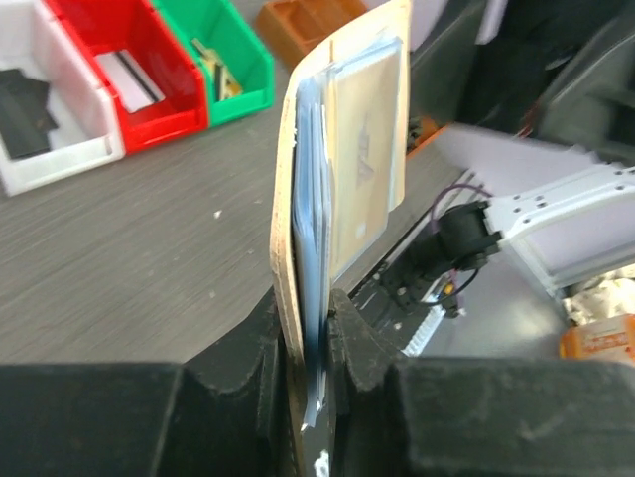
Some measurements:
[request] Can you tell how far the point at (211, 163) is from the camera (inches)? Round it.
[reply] 22
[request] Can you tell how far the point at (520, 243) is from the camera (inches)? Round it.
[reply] 35
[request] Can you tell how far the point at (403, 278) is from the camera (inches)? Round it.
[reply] 26
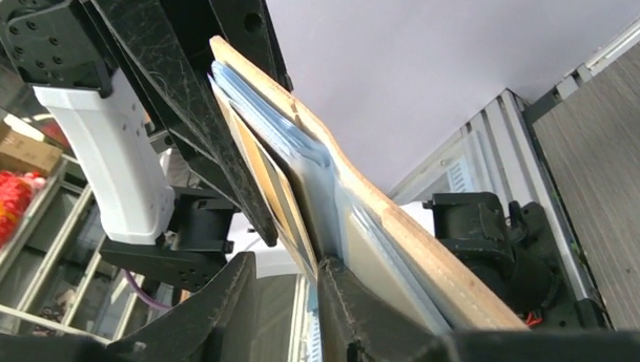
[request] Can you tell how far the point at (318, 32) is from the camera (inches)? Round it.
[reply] 25
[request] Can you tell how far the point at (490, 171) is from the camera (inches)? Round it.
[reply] 24
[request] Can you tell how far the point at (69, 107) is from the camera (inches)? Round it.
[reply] 12
